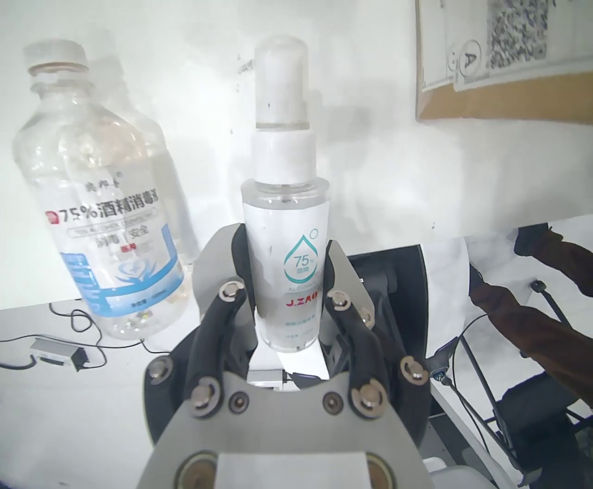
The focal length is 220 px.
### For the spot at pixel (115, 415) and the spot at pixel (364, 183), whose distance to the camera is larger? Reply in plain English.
The spot at pixel (115, 415) is further.

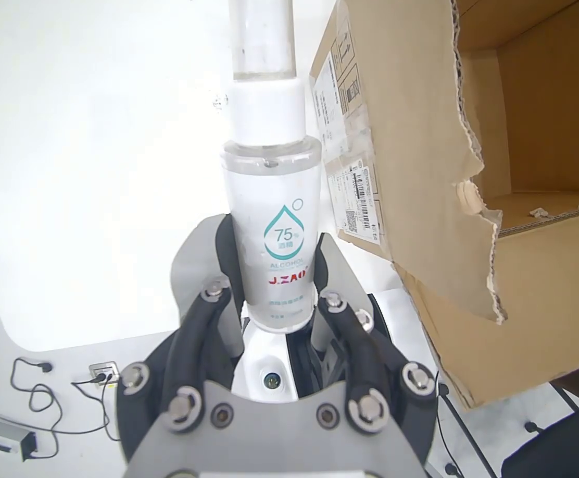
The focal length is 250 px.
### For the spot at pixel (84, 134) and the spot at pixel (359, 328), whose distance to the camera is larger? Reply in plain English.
The spot at pixel (84, 134) is further.

